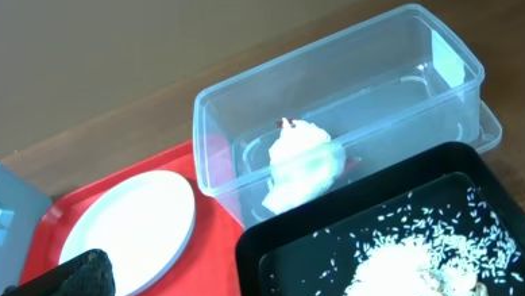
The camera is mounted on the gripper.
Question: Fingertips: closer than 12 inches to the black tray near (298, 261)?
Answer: Nope

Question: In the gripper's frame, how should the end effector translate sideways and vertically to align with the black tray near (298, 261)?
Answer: 1.0 inches to the left, 10.3 inches down

